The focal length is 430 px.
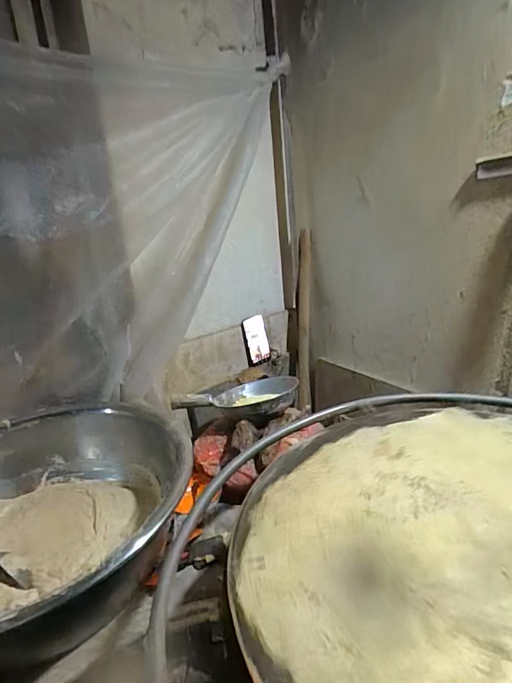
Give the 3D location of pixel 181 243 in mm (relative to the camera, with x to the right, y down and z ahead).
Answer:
(-199, -262, 1142)

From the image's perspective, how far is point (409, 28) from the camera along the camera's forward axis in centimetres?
94.5

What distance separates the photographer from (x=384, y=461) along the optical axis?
0.675 m

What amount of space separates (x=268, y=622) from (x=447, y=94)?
1.088 metres

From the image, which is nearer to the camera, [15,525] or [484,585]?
[484,585]

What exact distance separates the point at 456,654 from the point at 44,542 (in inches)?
29.49

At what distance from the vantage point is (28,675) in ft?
1.988

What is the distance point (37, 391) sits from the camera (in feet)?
3.426

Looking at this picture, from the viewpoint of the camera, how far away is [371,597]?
17.80 inches

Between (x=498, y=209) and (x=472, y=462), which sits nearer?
(x=472, y=462)

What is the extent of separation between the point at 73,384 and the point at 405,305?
3.094 feet

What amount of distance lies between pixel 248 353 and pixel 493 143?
2.763 feet

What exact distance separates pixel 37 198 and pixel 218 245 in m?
0.441

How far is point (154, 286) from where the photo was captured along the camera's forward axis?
1138 mm

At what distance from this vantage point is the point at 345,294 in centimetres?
143.1

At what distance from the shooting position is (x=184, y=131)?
1.101 m

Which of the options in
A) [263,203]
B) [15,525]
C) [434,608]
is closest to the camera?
[434,608]

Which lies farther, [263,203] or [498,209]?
[263,203]

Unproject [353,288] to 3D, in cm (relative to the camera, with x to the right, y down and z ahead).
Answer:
(32.4, -17.7, 141.1)

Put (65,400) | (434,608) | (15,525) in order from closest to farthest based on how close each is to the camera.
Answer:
(434,608), (15,525), (65,400)

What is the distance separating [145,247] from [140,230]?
0.151 feet

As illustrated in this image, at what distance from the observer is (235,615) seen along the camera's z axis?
452 millimetres

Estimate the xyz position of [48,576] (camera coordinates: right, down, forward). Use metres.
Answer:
(-0.373, 0.422, 0.763)
